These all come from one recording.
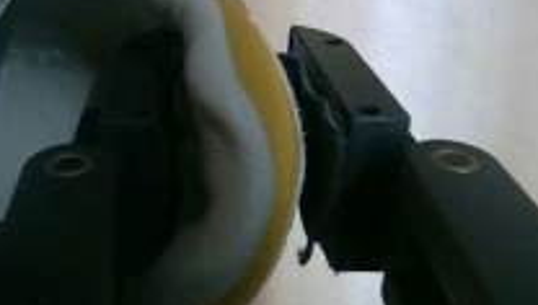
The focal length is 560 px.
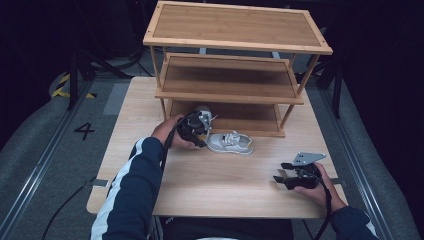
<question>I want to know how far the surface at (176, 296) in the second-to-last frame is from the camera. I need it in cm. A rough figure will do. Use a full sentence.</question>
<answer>As far as I can tell, the surface at (176, 296) in the second-to-last frame is 8 cm from the camera.</answer>
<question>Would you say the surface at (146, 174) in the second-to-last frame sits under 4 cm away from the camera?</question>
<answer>no</answer>
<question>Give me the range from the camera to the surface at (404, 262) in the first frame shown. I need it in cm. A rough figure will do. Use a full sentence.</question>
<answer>The camera sees the surface at (404, 262) in the first frame shown at a depth of 8 cm.</answer>
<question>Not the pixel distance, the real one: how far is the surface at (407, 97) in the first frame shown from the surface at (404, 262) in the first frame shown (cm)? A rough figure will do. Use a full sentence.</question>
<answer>Taking depth into account, the surface at (407, 97) in the first frame shown and the surface at (404, 262) in the first frame shown are 9 cm apart.</answer>
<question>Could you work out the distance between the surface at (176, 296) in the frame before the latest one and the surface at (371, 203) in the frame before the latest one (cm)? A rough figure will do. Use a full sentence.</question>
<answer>The vector from the surface at (176, 296) in the frame before the latest one to the surface at (371, 203) in the frame before the latest one has a length of 3 cm.</answer>
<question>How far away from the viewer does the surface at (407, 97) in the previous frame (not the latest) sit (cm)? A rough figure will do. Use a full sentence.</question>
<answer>The image puts the surface at (407, 97) in the previous frame (not the latest) at a depth of 17 cm.</answer>
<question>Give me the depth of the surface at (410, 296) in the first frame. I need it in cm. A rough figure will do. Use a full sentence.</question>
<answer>The distance from the camera to the surface at (410, 296) in the first frame is 8 cm.</answer>
